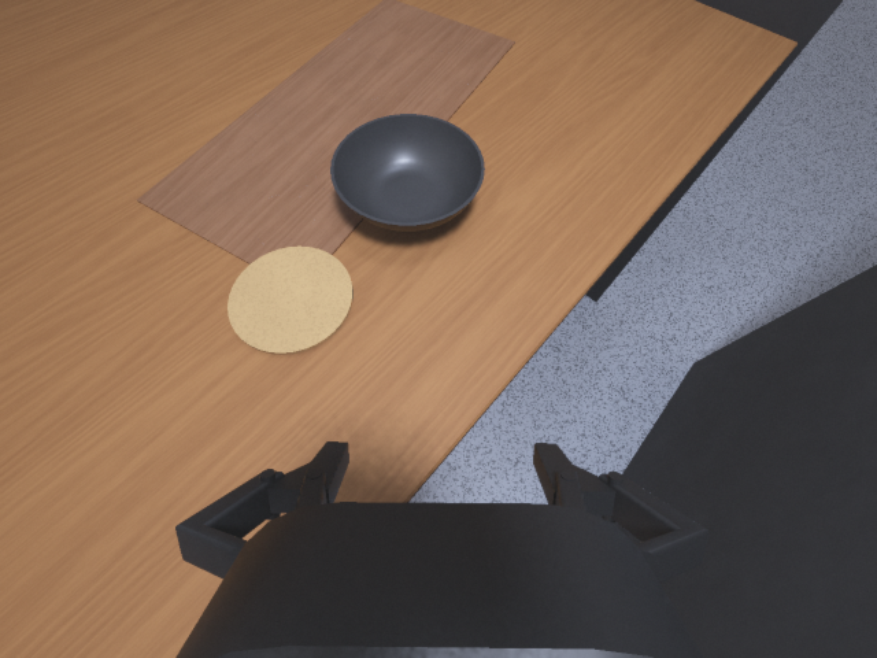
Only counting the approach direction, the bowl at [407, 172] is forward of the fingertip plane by 11.4 in.
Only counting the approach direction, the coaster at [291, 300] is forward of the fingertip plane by 7.3 in.
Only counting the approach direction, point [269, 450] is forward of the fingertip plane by 4.4 in.
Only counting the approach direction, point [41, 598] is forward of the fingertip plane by 2.0 in.
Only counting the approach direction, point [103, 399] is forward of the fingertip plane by 5.2 in.
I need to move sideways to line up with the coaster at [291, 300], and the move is 5.0 in to the left.
